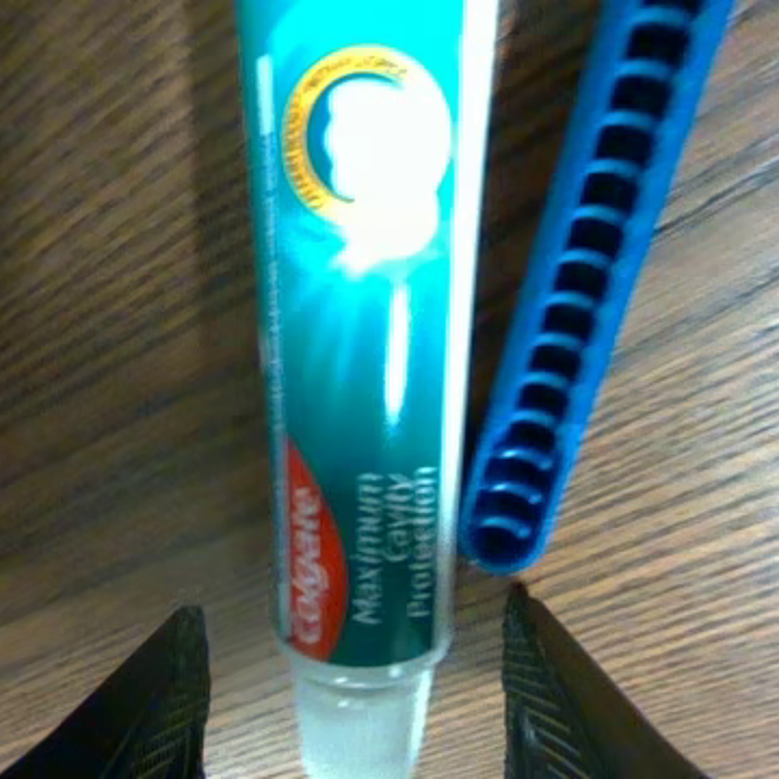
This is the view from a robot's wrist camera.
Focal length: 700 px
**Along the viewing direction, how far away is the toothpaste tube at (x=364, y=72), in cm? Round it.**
Roughly 6cm

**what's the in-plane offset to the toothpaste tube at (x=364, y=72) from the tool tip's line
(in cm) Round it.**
Right: 0cm, then up: 7cm

